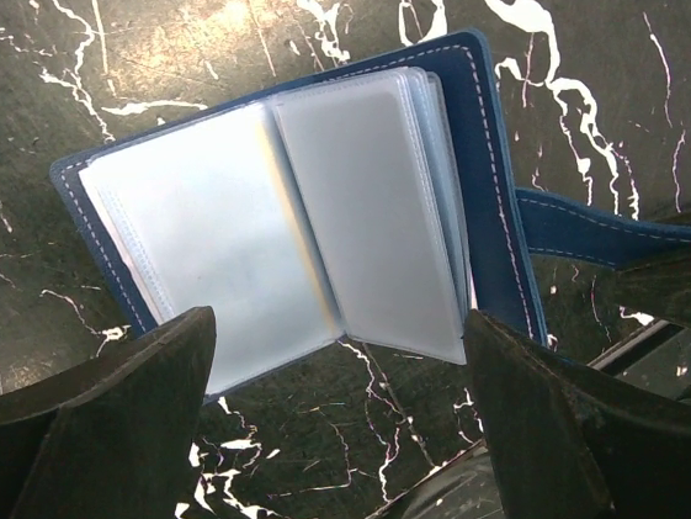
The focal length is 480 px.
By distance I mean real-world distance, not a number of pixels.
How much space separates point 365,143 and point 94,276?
10.9 cm

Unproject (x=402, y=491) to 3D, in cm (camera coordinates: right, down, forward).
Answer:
(2.8, 11.6, 24.0)

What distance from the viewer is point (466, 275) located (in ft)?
0.463

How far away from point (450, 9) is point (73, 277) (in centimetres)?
17.1

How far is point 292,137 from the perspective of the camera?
0.519 feet

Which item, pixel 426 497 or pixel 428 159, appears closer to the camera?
pixel 428 159

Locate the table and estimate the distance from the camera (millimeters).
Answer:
(649,74), 217 millimeters

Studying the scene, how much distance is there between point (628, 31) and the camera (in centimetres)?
20.8

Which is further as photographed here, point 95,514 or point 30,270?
point 30,270

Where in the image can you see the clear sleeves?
[354,197]

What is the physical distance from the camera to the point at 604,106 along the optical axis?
8.44 inches

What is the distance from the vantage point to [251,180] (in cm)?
16.5

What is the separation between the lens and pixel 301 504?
224mm

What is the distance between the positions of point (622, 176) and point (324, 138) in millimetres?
160

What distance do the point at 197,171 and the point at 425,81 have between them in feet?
0.264

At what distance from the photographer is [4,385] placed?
6.77 inches

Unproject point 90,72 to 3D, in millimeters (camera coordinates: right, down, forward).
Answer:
(-82, -61, 155)

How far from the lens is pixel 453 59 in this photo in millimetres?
117

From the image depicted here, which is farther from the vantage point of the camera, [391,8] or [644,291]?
[391,8]
